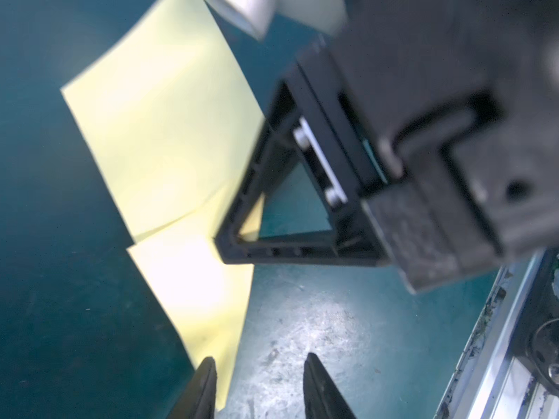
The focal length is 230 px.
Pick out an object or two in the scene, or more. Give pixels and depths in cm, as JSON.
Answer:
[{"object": "silver aluminium rail", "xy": [494, 337], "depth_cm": 20.1}]

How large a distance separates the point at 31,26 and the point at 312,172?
250 millimetres

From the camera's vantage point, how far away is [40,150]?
5.91 inches

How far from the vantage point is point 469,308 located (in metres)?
0.205

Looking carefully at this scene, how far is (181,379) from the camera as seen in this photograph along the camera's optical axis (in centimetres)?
13.9

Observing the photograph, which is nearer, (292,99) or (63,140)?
(292,99)

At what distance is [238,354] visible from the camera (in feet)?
0.493

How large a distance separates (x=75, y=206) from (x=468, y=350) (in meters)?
0.310

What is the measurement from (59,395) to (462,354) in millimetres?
280

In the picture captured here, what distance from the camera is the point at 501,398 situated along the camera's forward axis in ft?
0.613

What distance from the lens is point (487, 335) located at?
20.1cm

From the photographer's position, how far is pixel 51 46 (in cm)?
16.9

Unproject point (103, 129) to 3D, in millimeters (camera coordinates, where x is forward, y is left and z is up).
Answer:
(161, 127, 54)

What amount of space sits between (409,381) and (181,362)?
0.163 m

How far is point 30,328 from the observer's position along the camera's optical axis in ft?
0.413

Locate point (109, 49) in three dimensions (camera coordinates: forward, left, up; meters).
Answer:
(0.178, 0.135, 0.118)

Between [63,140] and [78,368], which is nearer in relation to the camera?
[78,368]

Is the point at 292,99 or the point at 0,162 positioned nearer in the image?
the point at 292,99
